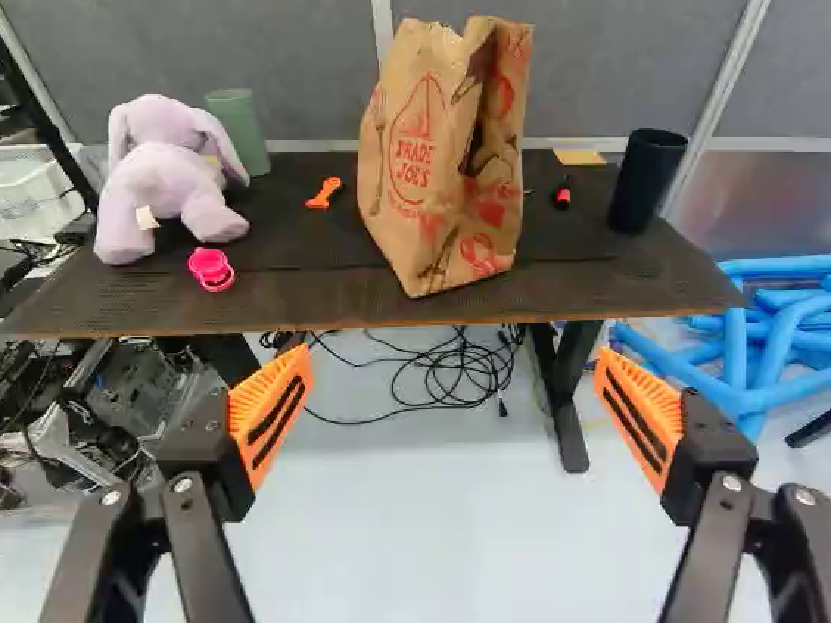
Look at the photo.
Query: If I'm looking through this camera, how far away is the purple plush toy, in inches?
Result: roughly 21.4in
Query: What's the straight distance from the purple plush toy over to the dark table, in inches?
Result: roughly 10.5in
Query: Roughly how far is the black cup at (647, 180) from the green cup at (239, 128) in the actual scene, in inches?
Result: roughly 31.6in
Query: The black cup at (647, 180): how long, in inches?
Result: roughly 7.1in
